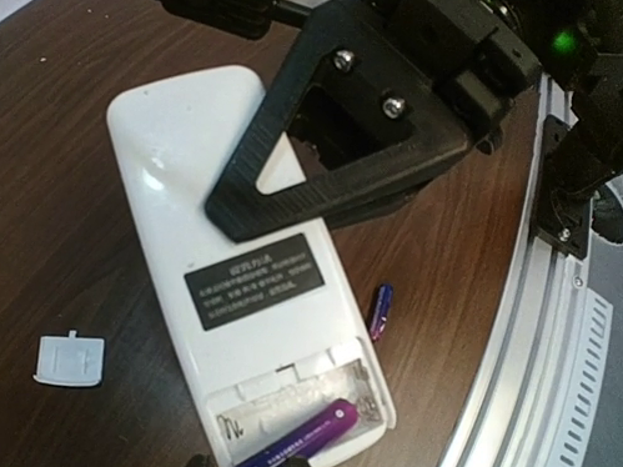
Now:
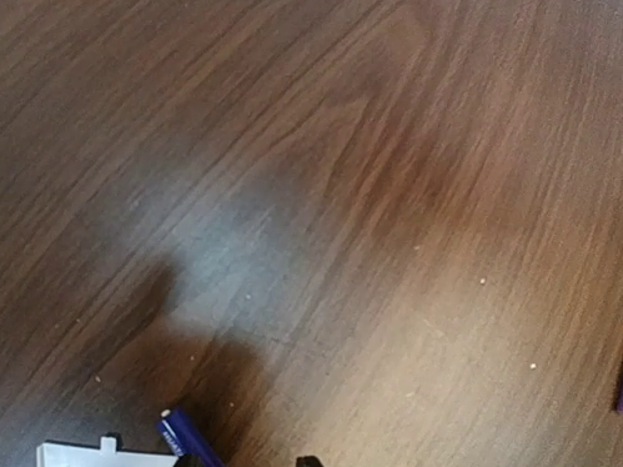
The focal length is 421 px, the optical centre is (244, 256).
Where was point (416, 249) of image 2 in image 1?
hidden
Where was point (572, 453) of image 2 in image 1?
hidden
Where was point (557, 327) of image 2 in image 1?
hidden
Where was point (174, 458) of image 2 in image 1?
[98, 340]
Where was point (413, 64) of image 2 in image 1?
hidden
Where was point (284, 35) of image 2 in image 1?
hidden
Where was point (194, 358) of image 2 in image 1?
[110, 298]
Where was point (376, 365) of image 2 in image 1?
hidden
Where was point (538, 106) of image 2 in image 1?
hidden
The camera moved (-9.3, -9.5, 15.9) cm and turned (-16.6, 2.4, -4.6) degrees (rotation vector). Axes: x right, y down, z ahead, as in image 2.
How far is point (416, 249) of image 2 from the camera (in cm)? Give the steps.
Match in image 1: hidden, so can't triangulate
Depth by eye ≈ 14.0 cm
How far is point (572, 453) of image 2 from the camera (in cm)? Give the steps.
Match in image 1: hidden, so can't triangulate
Depth by eye ≈ 13.1 cm
